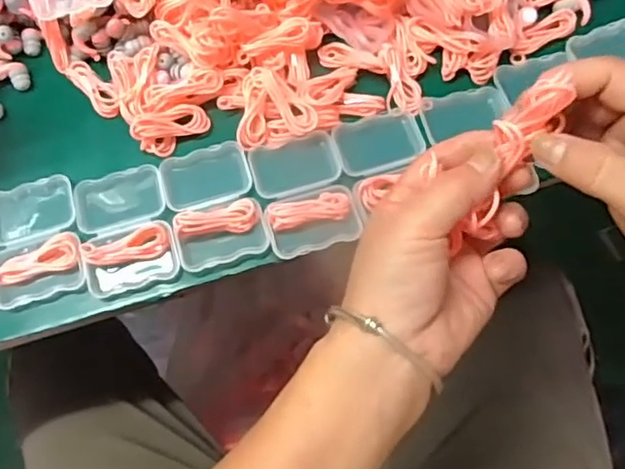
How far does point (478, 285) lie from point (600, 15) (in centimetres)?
23.6

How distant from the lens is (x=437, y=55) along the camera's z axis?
0.403 meters

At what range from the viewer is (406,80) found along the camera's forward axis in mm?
393

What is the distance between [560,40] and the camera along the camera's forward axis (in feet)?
1.351

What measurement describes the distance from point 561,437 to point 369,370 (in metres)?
0.283

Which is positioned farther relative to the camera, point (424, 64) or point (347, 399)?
point (424, 64)

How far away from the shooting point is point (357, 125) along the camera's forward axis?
1.255 feet

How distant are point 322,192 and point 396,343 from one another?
124 mm

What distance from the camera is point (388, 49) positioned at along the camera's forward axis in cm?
39.1

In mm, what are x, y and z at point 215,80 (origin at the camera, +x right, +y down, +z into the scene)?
(-63, -100, 372)

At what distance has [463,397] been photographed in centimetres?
51.1

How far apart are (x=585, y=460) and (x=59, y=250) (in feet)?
1.341

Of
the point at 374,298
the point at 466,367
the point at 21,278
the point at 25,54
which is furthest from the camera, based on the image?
the point at 466,367

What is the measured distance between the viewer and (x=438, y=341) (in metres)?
0.280

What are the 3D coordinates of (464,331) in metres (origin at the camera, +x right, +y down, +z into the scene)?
(0.070, 0.044, 0.294)

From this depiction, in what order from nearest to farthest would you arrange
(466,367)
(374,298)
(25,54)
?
(374,298) < (25,54) < (466,367)

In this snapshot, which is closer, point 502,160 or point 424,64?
point 502,160

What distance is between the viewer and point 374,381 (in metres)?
0.276

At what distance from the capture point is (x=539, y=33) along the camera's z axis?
16.09 inches

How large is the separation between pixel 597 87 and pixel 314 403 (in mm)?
189

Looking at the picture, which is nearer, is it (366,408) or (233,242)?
(366,408)

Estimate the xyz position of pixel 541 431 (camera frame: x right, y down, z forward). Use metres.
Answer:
(0.171, 0.145, 0.492)

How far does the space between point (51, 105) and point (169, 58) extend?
9.2cm
